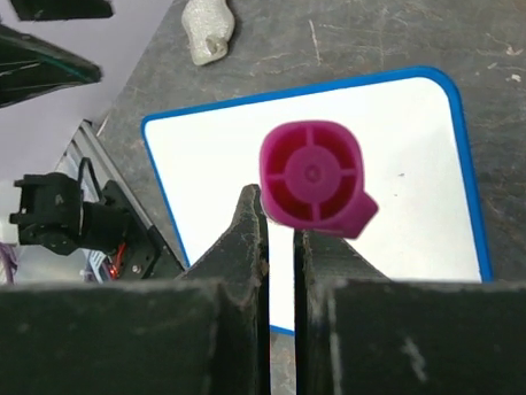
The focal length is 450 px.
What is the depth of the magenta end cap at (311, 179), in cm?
7.9
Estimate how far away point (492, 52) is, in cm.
37.9
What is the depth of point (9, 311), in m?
0.033
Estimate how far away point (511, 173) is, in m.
0.338
